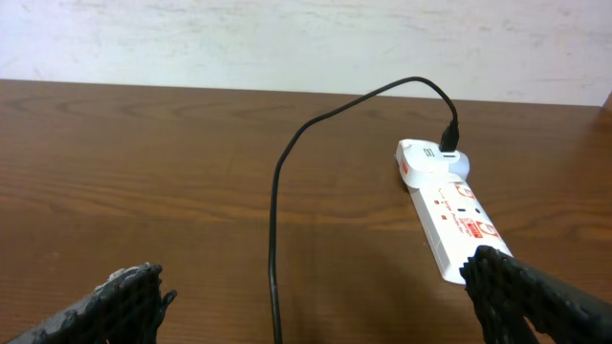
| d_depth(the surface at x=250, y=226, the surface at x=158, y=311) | 224 millimeters |
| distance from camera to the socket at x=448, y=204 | 303 millimeters |
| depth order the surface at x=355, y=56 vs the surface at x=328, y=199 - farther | the surface at x=355, y=56 |
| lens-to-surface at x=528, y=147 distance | 457 millimeters |
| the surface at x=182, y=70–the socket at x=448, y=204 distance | 518 millimeters |
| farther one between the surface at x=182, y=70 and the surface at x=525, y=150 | the surface at x=182, y=70 |
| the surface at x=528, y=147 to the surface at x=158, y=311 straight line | 531 millimeters |
